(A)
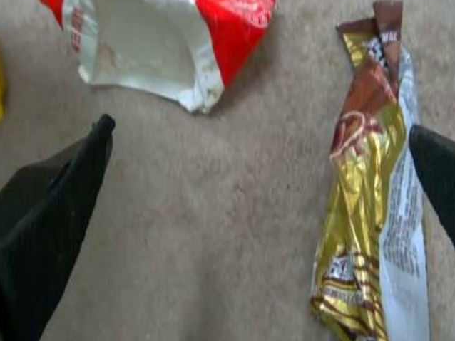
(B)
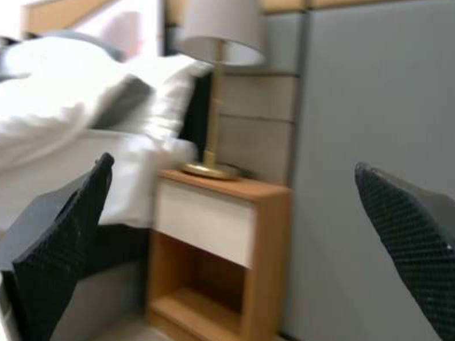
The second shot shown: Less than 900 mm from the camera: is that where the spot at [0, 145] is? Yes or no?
Yes.

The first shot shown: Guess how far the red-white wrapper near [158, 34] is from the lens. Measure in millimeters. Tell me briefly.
Around 208 mm.

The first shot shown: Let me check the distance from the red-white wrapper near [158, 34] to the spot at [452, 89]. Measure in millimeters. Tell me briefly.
approx 212 mm

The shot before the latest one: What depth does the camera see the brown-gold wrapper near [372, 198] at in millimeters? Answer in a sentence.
Its depth is about 188 mm.

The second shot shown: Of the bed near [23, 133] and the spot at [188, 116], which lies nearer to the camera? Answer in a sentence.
The bed near [23, 133] is closer to the camera.

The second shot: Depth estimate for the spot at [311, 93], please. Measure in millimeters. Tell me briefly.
989 mm from the camera.

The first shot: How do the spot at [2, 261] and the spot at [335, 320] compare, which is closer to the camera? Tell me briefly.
Closer: the spot at [2, 261]

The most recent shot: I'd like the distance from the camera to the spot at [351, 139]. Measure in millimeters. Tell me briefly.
Looks like 935 mm.

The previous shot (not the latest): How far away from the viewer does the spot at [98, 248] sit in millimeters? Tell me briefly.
209 mm, roughly.

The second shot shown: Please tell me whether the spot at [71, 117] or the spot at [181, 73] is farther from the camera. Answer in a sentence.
The spot at [181, 73] is further.

